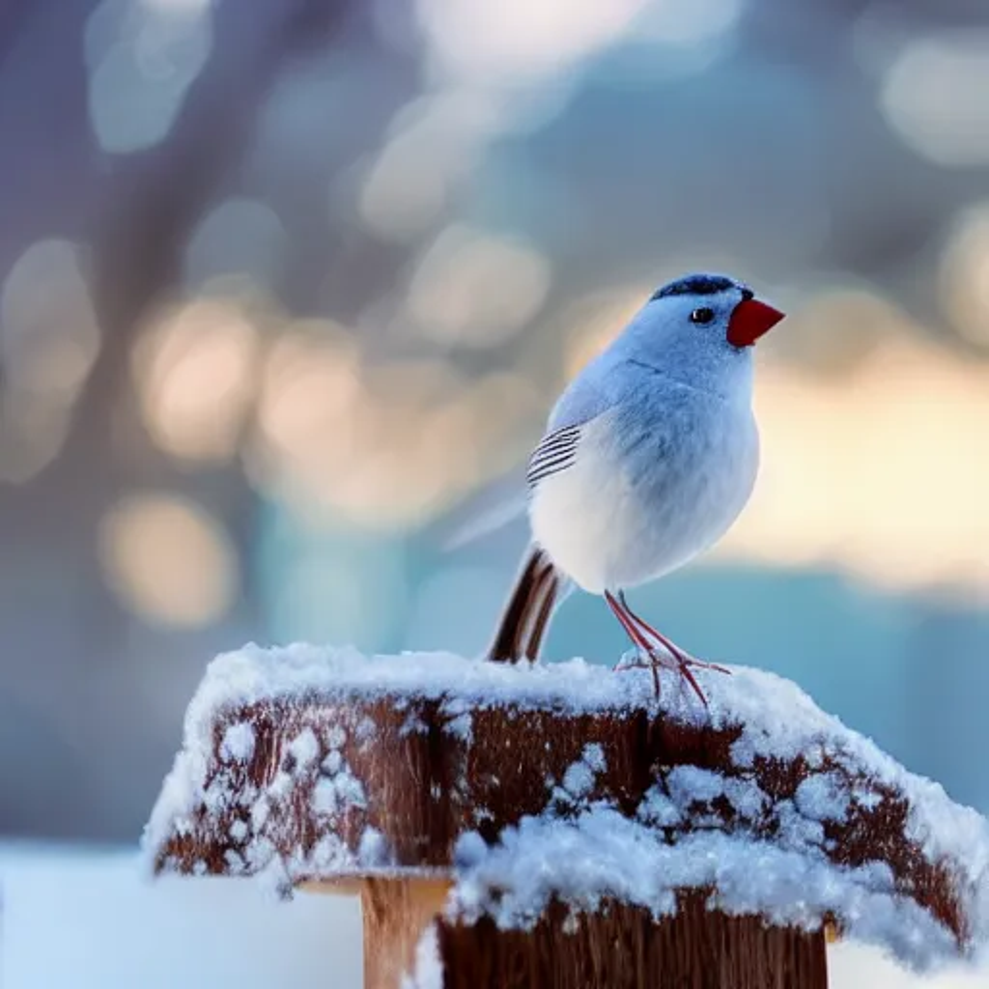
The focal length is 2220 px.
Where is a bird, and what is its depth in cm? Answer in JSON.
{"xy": [642, 466], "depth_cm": 73.8}
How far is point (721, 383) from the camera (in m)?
0.756
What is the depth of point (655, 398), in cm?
74.5
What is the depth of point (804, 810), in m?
0.665
